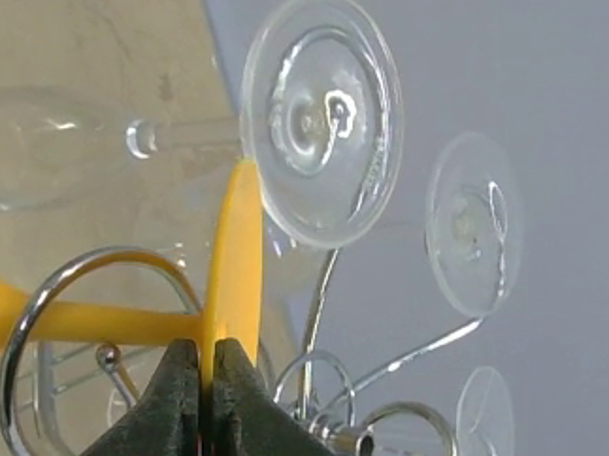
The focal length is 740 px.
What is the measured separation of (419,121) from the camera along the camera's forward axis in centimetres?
63.1

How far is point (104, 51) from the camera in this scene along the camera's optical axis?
57.0 centimetres

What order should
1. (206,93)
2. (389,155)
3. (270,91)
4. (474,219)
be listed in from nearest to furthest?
(270,91), (389,155), (474,219), (206,93)

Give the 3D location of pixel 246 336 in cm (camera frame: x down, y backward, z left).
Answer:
(2.5, -17.1, 1.4)

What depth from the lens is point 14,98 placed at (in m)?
0.503

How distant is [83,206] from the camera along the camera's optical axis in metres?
0.556

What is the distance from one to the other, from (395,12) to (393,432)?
1.439 ft

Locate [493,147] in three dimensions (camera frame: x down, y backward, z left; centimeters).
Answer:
(-6.2, -60.7, -14.6)

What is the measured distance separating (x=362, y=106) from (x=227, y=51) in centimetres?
48.2

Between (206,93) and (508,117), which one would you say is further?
(206,93)

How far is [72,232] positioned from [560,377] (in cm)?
43.3

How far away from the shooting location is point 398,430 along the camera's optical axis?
2.613ft

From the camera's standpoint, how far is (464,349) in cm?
70.7

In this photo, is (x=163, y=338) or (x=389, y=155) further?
(x=389, y=155)

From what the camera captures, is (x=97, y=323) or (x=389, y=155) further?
(x=389, y=155)

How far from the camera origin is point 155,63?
2.018 feet

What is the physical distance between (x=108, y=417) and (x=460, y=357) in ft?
1.094

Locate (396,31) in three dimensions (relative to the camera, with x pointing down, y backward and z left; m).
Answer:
(-0.155, -0.607, -0.071)

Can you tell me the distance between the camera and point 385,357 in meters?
0.761

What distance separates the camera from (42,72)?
0.523 metres

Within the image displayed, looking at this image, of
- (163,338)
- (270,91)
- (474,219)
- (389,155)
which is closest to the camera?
(163,338)

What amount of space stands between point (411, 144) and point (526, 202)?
0.340 ft

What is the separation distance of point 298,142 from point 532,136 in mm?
421
